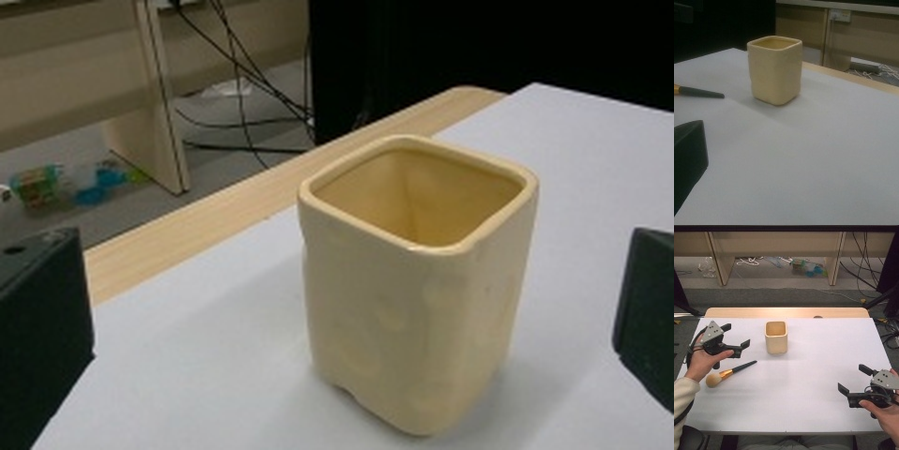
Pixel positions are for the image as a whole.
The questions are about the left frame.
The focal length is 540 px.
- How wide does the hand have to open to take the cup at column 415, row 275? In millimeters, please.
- 94 millimeters
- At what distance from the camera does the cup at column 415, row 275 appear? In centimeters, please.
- 19.1 centimeters
